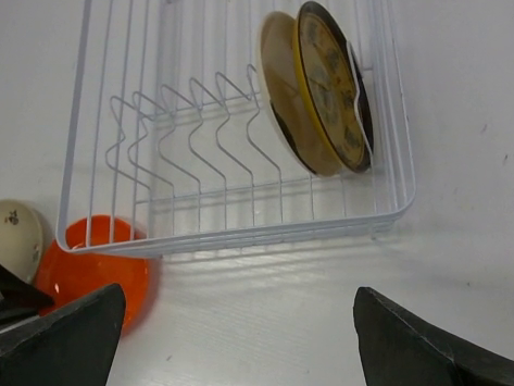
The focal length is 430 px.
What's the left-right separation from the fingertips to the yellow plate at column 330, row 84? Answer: About 7.0 cm right, I think.
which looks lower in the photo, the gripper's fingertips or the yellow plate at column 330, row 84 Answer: The gripper's fingertips are lower in the photo.
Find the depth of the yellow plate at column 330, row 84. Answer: I'd estimate 36.4 cm.
